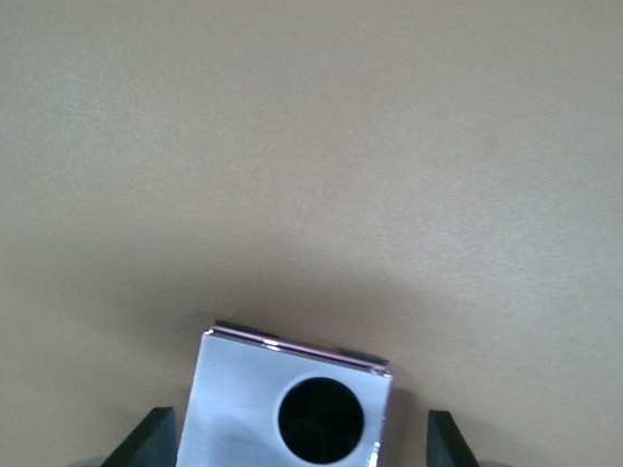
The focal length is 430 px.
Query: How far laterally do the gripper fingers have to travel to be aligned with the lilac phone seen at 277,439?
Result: left 0.4 in
